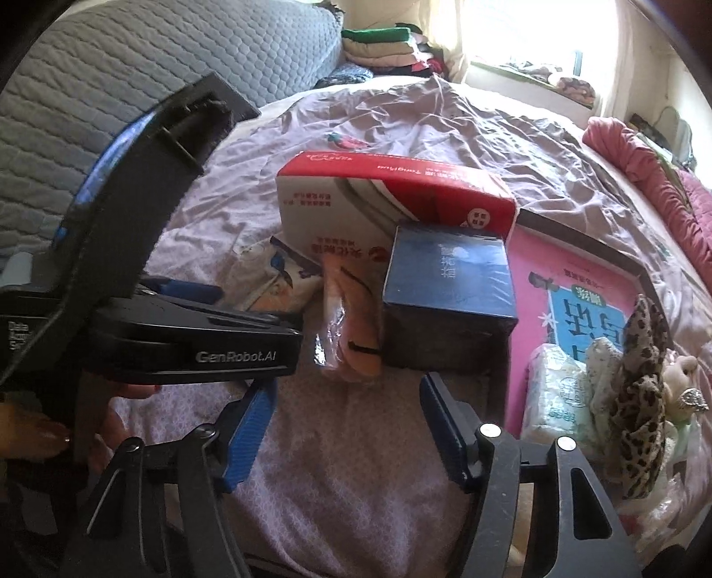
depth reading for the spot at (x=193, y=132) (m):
0.066
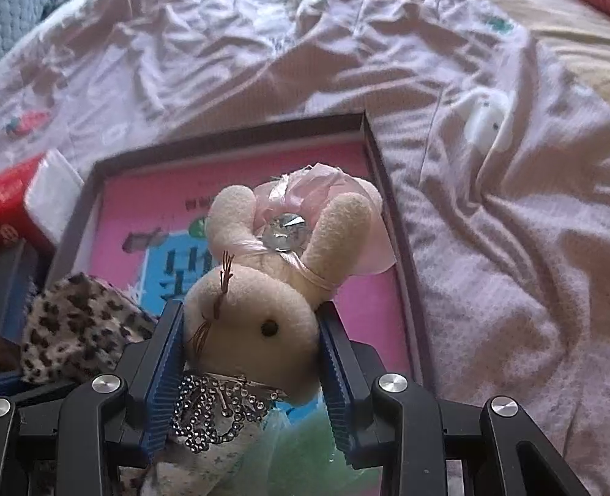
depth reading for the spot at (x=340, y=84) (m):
0.334
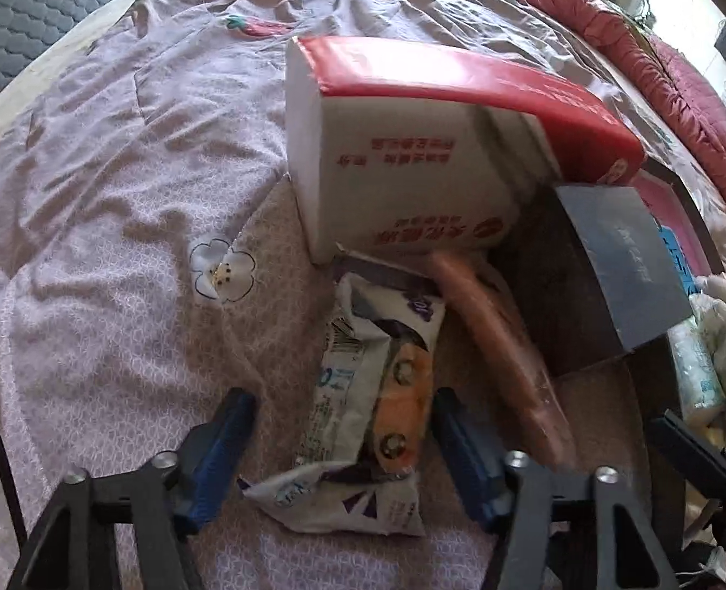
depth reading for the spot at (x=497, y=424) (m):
0.125
